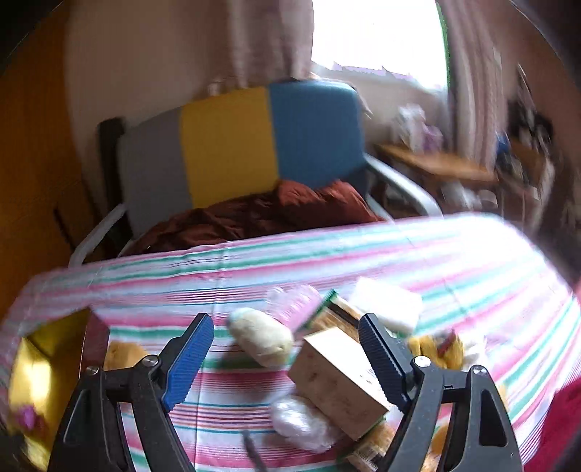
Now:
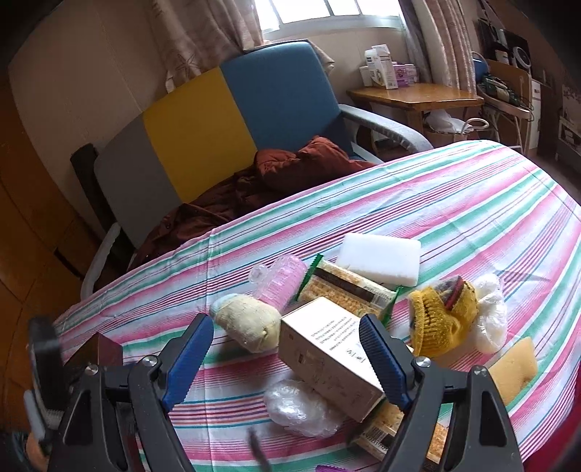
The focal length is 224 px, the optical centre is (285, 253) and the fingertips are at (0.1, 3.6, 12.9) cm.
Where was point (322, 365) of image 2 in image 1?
[334, 384]
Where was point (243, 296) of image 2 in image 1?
[260, 312]
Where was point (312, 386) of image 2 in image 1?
[316, 404]
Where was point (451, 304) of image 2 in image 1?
[443, 351]
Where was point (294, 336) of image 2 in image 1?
[315, 355]
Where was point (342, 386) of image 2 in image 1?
[348, 405]
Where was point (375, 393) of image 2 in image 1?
[379, 411]
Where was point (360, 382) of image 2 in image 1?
[369, 400]
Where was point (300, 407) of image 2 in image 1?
[306, 420]
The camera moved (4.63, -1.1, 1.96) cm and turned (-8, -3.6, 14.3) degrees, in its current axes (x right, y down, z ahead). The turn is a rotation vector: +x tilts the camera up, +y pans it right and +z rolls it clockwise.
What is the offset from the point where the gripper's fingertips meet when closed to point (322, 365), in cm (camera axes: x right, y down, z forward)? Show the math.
Match in image 1: (334, 384)
Lens distortion: too large to triangulate
Depth ≈ 14.6 cm
Right of the camera ≈ 2.7 cm
Down from the camera ≈ 8.1 cm
Offset = (right, down, depth) − fingertips = (2.7, 8.1, 14.6) − (0.1, 3.6, 12.9) = (2.6, 4.5, 1.7) cm
Between the fingers? no
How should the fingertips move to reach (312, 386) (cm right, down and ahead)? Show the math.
Match in image 1: (316, 404)
Lens distortion: too large to triangulate
Depth ≈ 15.8 cm
Right of the camera ≈ 2.2 cm
Down from the camera ≈ 10.8 cm
Offset = (right, down, depth) − fingertips = (2.2, 10.8, 15.8) − (0.1, 3.6, 12.9) = (2.1, 7.2, 2.9) cm
Between the fingers? no
